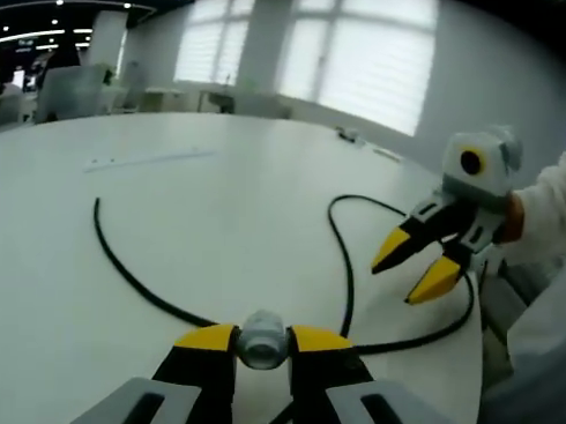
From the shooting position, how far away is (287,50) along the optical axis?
2.465 meters

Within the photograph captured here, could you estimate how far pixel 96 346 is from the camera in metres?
0.102

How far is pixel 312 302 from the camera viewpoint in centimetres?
19.9

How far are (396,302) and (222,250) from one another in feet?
0.611

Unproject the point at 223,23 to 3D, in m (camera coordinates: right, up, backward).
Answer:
(-0.819, 2.864, -2.823)

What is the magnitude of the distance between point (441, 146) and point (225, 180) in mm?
2233

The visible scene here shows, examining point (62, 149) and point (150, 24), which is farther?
point (150, 24)

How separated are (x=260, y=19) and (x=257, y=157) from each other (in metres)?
3.120

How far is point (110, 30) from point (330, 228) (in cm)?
605.1

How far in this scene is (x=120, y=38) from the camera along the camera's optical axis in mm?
3444

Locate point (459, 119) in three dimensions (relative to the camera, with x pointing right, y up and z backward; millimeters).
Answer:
(1629, 836, -1694)

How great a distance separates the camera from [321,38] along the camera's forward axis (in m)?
2.198

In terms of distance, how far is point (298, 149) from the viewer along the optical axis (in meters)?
0.774

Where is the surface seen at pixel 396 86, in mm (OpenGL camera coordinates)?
(1119, 1201, -1954)

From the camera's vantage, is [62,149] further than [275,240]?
Yes

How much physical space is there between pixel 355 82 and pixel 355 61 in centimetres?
23.5

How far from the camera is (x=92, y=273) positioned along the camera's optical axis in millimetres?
150

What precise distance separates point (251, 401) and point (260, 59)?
10.891ft

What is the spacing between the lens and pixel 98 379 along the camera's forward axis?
84mm

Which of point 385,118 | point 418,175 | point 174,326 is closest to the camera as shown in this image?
point 174,326

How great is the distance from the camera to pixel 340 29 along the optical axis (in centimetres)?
205.3

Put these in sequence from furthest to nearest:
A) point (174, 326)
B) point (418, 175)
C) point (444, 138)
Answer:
point (444, 138), point (418, 175), point (174, 326)

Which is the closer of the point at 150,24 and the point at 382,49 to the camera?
the point at 382,49
